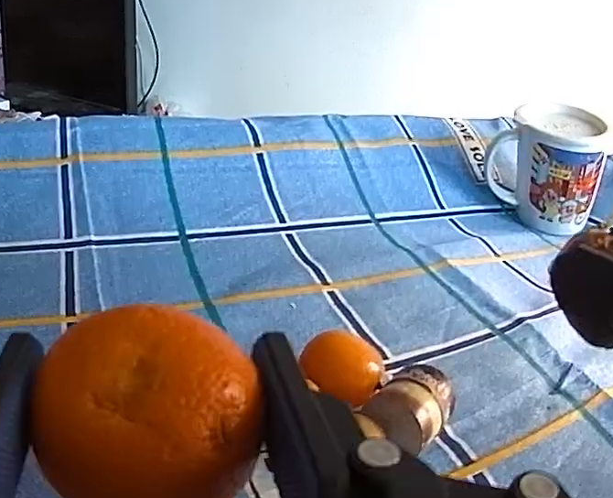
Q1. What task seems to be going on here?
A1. Picking up or moving an orange fruit

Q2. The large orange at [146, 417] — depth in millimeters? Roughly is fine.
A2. About 89 mm

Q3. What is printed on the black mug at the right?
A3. The mug is white, not black, and it has a colorful cartoon-like picture on it.

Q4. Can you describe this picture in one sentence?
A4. A black gripper holds an orange fruit above a table with a blue checked cloth, where there are also a smaller orange fruit, a white mug with a colorful picture on it, and some brownish rounded objects.

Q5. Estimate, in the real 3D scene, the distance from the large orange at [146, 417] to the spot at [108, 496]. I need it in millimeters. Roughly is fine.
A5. About 17 mm

